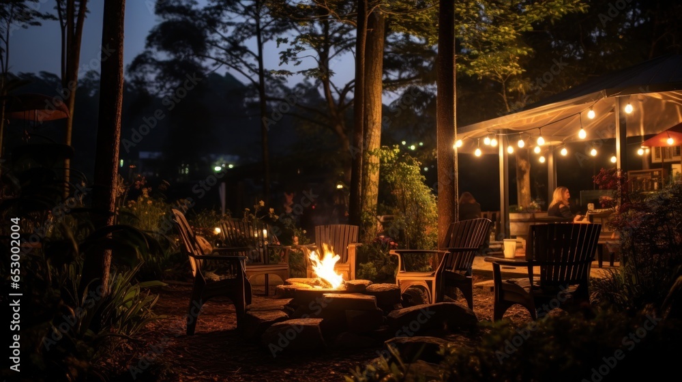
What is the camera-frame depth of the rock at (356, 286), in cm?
535.5
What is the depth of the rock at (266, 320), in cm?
480.9
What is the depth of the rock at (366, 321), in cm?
484.8
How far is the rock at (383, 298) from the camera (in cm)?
539.1
